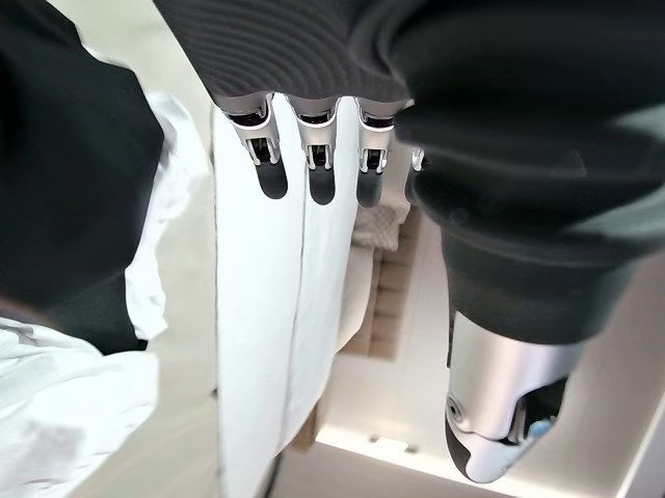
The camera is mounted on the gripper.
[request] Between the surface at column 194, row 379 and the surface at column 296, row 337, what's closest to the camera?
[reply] The surface at column 194, row 379
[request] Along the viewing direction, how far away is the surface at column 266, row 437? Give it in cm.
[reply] 92.8 centimetres
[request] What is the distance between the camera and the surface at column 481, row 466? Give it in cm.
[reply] 8.7 centimetres
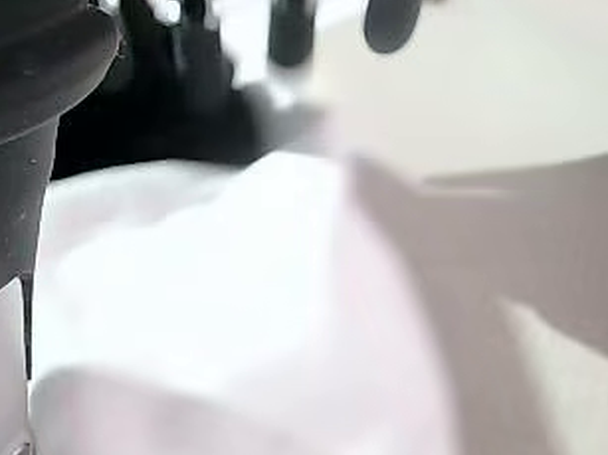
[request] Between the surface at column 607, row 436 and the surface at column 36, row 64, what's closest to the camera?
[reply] The surface at column 36, row 64
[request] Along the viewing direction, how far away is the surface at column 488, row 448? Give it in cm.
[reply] 14.0 centimetres
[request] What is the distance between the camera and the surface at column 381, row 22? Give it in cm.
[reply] 16.2 centimetres
